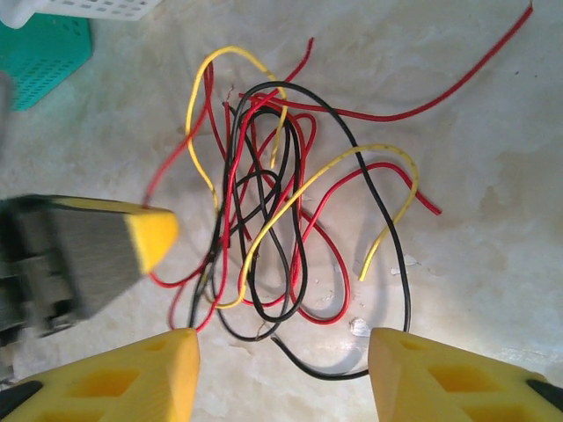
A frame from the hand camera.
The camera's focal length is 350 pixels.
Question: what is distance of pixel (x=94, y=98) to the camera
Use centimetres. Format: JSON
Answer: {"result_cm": 39.1}

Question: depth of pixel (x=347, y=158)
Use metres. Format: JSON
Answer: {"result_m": 0.227}

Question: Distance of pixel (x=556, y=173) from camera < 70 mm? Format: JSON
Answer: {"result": false}

